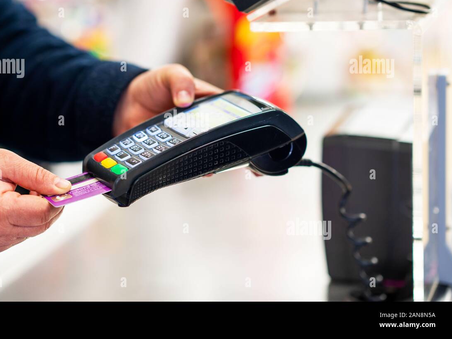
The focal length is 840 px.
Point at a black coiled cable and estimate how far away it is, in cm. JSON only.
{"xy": [350, 230], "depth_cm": 82.7}
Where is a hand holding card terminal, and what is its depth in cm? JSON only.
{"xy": [198, 146], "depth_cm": 65.3}
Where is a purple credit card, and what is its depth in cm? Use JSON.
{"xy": [79, 190], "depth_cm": 62.9}
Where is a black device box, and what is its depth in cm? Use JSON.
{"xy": [371, 200], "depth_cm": 82.5}
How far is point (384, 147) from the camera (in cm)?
81.6
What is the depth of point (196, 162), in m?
0.659
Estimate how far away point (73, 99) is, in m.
0.892
